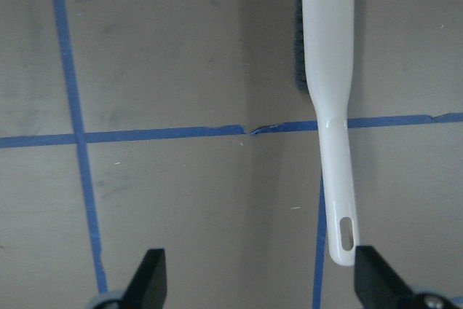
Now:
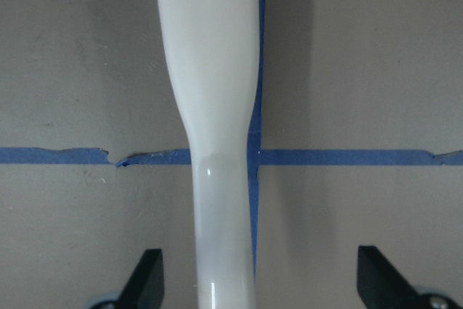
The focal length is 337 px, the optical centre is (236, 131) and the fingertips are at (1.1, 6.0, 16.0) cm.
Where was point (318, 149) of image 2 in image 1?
[368, 117]
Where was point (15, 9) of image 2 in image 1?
[199, 45]
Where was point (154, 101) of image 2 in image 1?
[274, 95]
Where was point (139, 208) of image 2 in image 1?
[262, 161]
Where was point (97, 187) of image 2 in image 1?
[237, 149]
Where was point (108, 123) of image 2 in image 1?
[246, 109]
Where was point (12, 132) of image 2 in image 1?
[189, 117]
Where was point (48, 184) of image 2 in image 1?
[208, 149]
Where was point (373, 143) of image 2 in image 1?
[398, 112]
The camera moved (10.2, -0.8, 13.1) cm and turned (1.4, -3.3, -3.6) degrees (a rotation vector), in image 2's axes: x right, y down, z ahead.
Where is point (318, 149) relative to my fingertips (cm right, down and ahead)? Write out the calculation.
In image 1: (368, 117)
Lens distortion: small
With the camera's turn undone = (368, 117) rotated by (-1.4, 3.3, 3.6) degrees = (391, 134)
Shift in x = 391 - 318 = 73 px
Pixels from centre = 391 - 236 = 155 px
Depth = (focal length × move right - pixels from centre × move ahead) / shift = (337 × 10.2 - 155 × 13.1) / 73 = (3437.4 - 2030.5) / 73 = 1406.9 / 73 = 19.3 cm
Right of the camera = (x - centre x) × depth / focal length = (318 - 236) × 19.3 / 337 = 4.7 cm
Down from the camera = (y - centre y) × depth / focal length = (149 - 131) × 19.3 / 337 = 1.0 cm
From the fingertips = (right, down, depth) - fingertips = (4.7, 1.0, 19.3) - (1.1, 6.0, 16.0) = (3.6, -5.0, 3.3) cm
Between the fingers? no
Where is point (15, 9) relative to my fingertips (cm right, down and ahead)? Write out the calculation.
In image 1: (199, 45)
Lens distortion: small
With the camera's turn undone = (199, 45) rotated by (-1.4, 3.3, 3.6) degrees = (224, 53)
Shift in x = 224 - 15 = 209 px
Pixels from centre = 224 - 236 = -12 px
Depth = (focal length × move right - pixels from centre × move ahead) / shift = (337 × 10.2 - (-12) × 13.1) / 209 = (3437.4 - (-157.2)) / 209 = 3594.6 / 209 = 17.2 cm
Right of the camera = (x - centre x) × depth / focal length = (15 - 236) × 17.2 / 337 = -11.3 cm
Down from the camera = (y - centre y) × depth / focal length = (9 - 131) × 17.2 / 337 = -6.2 cm
From the fingertips = (right, down, depth) - fingertips = (-11.3, -6.2, 17.2) - (1.1, 6.0, 16.0) = (-12.4, -12.2, 1.2) cm
Between the fingers? no
